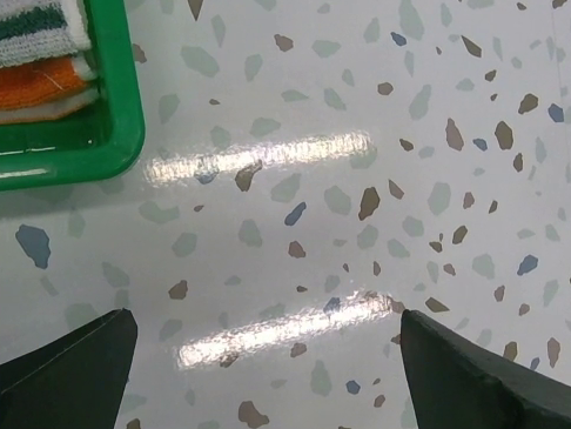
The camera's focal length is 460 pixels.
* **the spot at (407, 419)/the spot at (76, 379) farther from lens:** The spot at (407, 419).
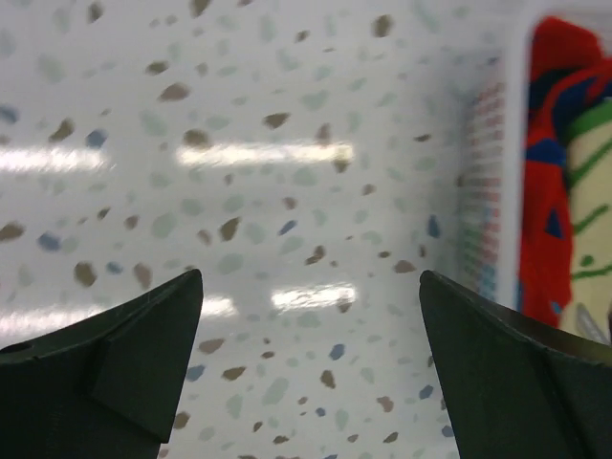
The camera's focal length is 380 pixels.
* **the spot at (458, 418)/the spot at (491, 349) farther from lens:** The spot at (458, 418).
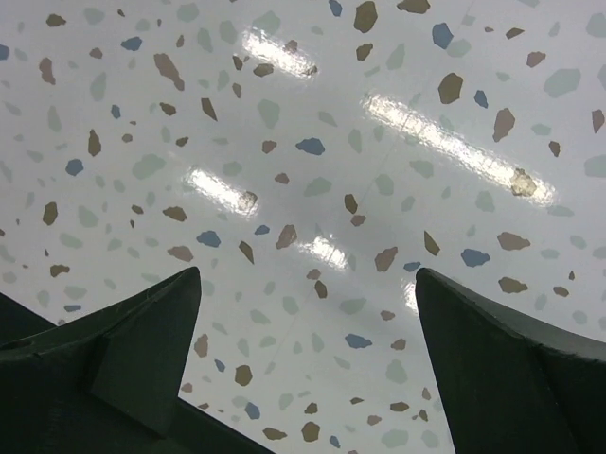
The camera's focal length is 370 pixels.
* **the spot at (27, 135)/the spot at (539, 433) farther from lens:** The spot at (27, 135).
